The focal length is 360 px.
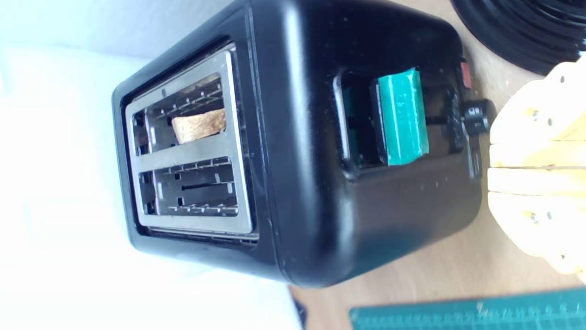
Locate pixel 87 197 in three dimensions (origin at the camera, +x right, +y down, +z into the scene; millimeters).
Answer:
(-335, 53, 594)

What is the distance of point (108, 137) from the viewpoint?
62.5 centimetres

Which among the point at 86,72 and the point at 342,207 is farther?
the point at 86,72

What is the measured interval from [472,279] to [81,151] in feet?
1.986

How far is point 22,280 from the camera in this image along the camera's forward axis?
1.725 feet

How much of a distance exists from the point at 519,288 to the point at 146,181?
0.504 meters

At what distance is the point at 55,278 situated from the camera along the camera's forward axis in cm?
55.0

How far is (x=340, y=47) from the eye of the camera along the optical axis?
271mm

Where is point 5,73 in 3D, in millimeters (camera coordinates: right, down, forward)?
(-444, -141, 557)

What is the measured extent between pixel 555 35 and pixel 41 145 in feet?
2.253

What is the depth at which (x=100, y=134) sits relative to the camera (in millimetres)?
619

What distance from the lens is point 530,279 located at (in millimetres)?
402

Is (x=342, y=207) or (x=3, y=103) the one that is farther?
(x=3, y=103)

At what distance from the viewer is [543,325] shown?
38.9cm

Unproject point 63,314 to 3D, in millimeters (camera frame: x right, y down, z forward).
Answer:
(-348, 227, 544)

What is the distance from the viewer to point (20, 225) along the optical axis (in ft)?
1.766

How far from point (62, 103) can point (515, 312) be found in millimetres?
702

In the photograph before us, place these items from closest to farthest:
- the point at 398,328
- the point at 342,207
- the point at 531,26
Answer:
the point at 342,207 < the point at 531,26 < the point at 398,328

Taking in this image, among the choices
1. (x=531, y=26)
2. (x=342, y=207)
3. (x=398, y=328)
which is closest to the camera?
(x=342, y=207)

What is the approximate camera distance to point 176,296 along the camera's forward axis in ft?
2.115

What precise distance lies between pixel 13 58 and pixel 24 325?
404 millimetres

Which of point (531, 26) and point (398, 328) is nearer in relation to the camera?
point (531, 26)

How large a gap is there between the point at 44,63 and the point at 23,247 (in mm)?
291
